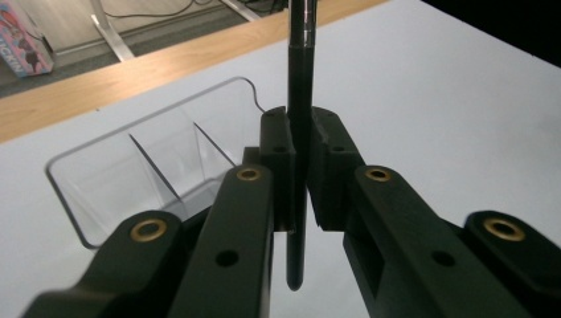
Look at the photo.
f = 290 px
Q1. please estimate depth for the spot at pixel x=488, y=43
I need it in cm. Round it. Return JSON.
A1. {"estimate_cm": 49}

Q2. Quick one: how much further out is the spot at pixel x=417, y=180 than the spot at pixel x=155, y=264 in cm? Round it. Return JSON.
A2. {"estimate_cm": 24}

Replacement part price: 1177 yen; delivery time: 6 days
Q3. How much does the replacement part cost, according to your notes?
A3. The replacement part costs 1177 yen.

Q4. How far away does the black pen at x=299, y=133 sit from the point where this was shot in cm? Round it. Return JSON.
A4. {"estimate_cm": 11}

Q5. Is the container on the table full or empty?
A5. Empty

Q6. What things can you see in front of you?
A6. I can see a dark pen-like object in my gripper, a clear divided tray on a white surface with a wooden edge, and a pink box in the background.

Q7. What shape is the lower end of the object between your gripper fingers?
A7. Narrow and rounded

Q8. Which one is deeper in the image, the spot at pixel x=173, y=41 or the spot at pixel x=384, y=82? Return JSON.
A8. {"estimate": "spot at pixel x=173, y=41"}

